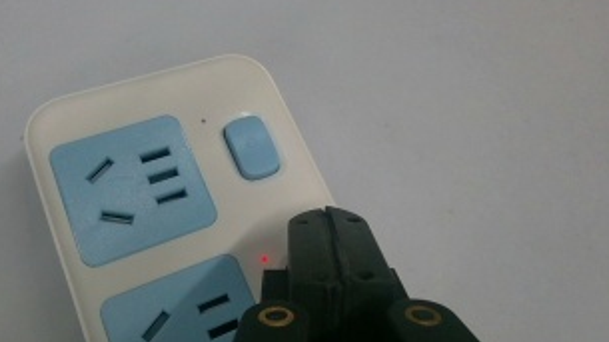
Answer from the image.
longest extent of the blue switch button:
1.8 centimetres.
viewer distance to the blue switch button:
12.1 centimetres.
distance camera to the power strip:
11.5 centimetres.
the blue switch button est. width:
1.2 centimetres.
